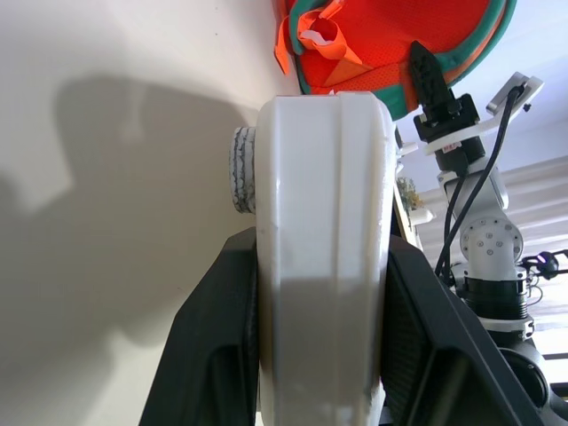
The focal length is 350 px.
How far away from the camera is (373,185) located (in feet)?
0.211

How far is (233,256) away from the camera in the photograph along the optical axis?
2.80 inches

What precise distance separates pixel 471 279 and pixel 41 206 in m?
0.369

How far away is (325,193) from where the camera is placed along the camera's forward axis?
0.212 ft

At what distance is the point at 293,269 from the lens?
65 mm

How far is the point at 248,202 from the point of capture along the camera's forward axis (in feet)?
0.240

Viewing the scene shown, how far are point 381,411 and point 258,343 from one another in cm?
3.2

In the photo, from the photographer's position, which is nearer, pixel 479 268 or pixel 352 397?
pixel 352 397

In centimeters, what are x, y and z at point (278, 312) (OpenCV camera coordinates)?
(-0.1, 1.9, 6.7)

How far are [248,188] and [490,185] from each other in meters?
0.348

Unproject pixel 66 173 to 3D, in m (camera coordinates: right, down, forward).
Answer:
(-0.054, -0.010, 0.087)

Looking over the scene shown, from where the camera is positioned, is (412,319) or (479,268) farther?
(479,268)

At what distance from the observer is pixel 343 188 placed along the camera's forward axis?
0.064 meters

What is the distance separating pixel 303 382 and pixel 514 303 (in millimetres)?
341

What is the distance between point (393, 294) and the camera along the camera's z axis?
65 mm

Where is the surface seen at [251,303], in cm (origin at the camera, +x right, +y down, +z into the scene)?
(-0.6, 1.5, 6.0)

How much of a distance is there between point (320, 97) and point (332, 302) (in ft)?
0.127

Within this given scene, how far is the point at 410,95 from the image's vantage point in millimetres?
369

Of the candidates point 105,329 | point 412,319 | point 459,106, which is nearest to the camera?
point 412,319

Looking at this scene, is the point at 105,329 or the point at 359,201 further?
the point at 105,329

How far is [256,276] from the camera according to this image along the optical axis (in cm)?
6.7

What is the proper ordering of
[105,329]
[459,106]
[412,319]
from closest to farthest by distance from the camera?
[412,319], [105,329], [459,106]
